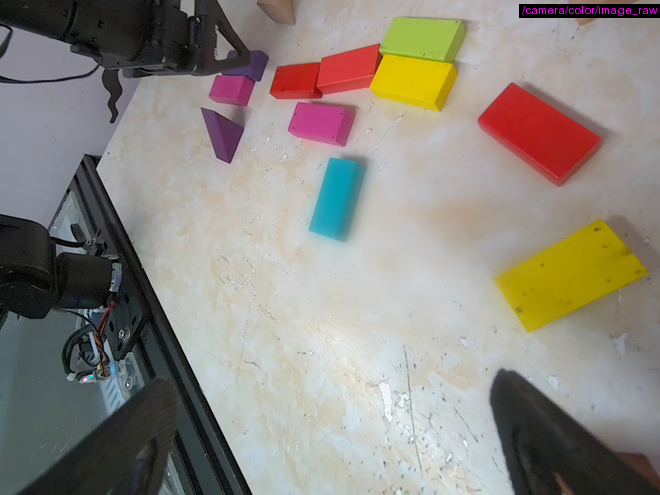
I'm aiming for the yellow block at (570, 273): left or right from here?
That's right.
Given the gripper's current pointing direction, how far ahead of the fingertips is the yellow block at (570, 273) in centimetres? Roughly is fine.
Around 8 centimeters forward.
